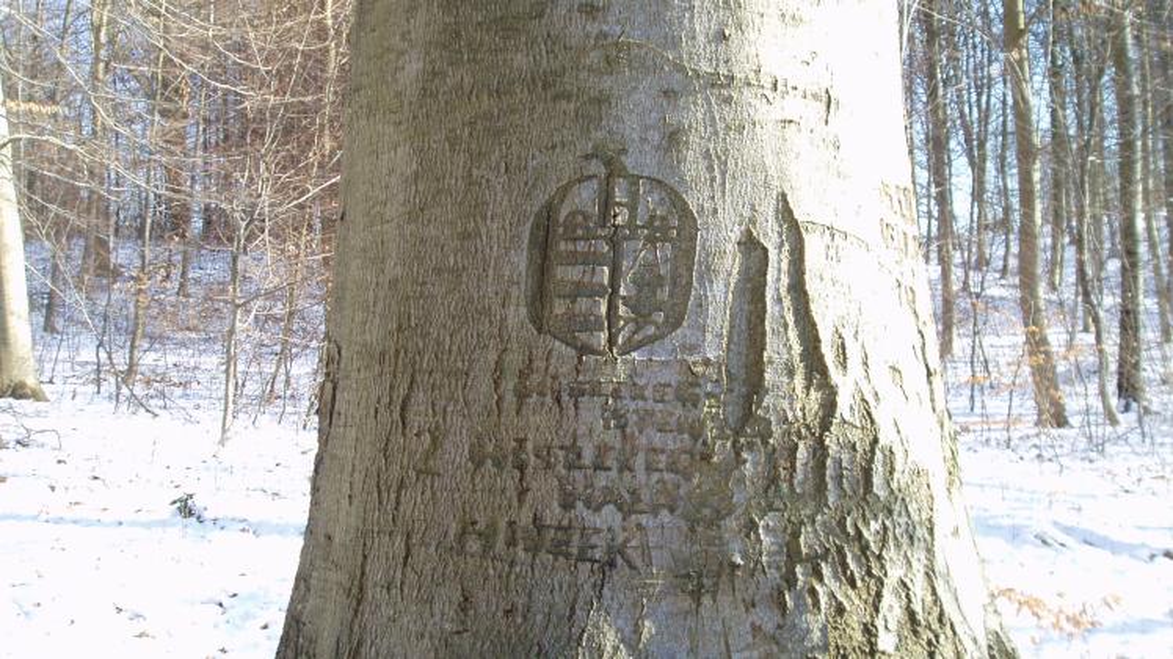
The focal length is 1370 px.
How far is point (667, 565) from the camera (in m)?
1.750
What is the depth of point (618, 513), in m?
1.752
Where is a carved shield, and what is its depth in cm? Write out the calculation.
Position in the image: (612, 262)
Edge pixels: (579, 350), (643, 176)
Span in pixels = sqrt((643 - 579)**2 + (350 - 176)**2) = 185 px
Real span ~ 24.0 cm
Distance from the camera = focal length * real span / span in pixels = 1370 * 24.0 / 185 = 177.7 cm
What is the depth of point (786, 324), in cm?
178.1
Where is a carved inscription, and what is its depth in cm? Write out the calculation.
Position in the image: (629, 474)
Edge pixels: (460, 524), (767, 443)
Span in pixels = sqrt((767 - 460)**2 + (524 - 443)**2) = 318 px
Real span ~ 40.9 cm
Distance from the camera = focal length * real span / span in pixels = 1370 * 40.9 / 318 = 176.2 cm
